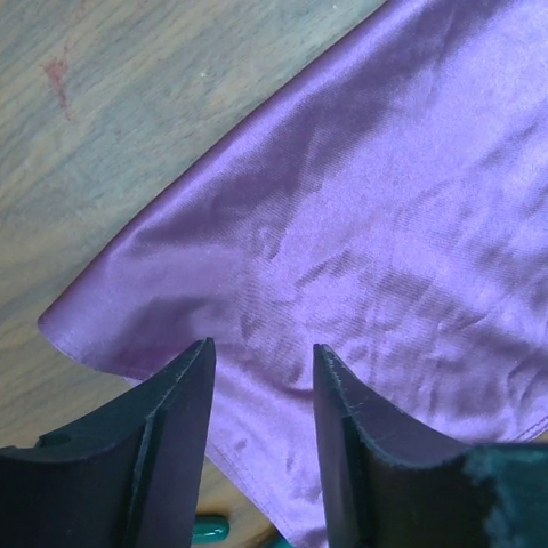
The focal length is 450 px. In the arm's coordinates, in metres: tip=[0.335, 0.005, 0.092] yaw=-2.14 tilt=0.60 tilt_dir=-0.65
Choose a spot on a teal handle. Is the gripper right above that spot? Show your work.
Teal handle: pixel (209, 528)
Going straight down, the gripper lands at: (259, 287)
Error right in the picture ≈ -0.029 m
Error up in the picture ≈ -0.141 m
Picture right, in the arm's axes = (cos(yaw), sin(yaw)) = (cos(-2.14), sin(-2.14)) = (-0.539, -0.842)
Picture up, in the arm's axes = (-sin(yaw), cos(yaw)) = (0.842, -0.539)
Move = error right · picture right + error up · picture up = -0.029 · (-0.539, -0.842) + (-0.141) · (0.842, -0.539) = (-0.103, 0.100) m
Goal = tip + move = (0.335, 0.005) + (-0.103, 0.100) = (0.232, 0.105) m
Distance to move = √((-0.103)² + 0.100²) = 0.144 m
Lined up (within 0.02 m)? 0.144 ≥ 0.02, so no
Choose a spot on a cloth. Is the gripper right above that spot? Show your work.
Cloth: pixel (425, 208)
Going straight down, the gripper lands at: (259, 287)
Error right in the picture ≈ 0.083 m
Error up in the picture ≈ 0.040 m
Picture right, in the arm's axes = (cos(yaw), sin(yaw)) = (cos(-2.14), sin(-2.14)) = (-0.539, -0.842)
Picture up, in the arm's axes = (-sin(yaw), cos(yaw)) = (0.842, -0.539)
Move = error right · picture right + error up · picture up = 0.083 · (-0.539, -0.842) + 0.040 · (0.842, -0.539) = (-0.011, -0.091) m
Goal = tip + move = (0.335, 0.005) + (-0.011, -0.091) = (0.324, -0.086) m
Distance to move = √((-0.011)² + (-0.091)²) = 0.092 m
Lined up (within 0.02 m)? 0.092 ≥ 0.02, so no
